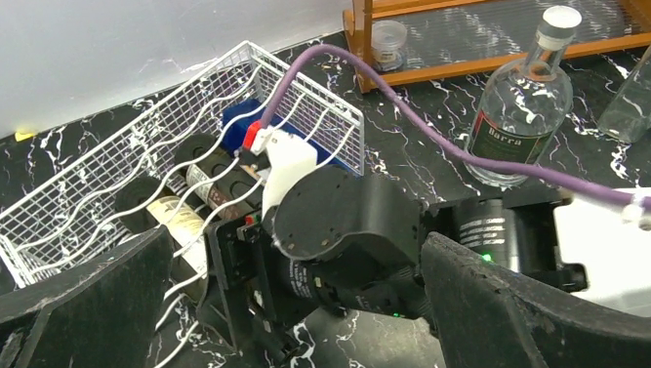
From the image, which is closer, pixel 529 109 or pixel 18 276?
pixel 18 276

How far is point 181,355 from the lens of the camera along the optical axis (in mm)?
479

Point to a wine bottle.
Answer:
(173, 219)

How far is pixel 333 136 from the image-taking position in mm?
543

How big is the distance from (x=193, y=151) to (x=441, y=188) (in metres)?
0.336

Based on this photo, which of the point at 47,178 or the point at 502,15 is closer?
the point at 47,178

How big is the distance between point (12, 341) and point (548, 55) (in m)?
0.482

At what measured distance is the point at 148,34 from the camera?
0.665 metres

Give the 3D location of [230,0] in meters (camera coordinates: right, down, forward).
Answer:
(-0.155, -0.300, 0.681)

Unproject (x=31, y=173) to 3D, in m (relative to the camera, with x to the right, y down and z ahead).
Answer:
(-0.467, -0.017, 0.639)

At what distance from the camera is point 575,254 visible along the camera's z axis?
0.704 ft

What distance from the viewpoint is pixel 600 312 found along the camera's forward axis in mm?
81

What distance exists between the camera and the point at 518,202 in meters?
0.240

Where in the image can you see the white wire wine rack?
(90, 189)

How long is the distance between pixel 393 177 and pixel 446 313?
0.476 m

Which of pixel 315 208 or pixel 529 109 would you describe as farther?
pixel 529 109

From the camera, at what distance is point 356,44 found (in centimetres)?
66.4

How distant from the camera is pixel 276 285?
12.52 inches

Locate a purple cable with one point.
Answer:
[464,155]

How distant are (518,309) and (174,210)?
1.458 ft
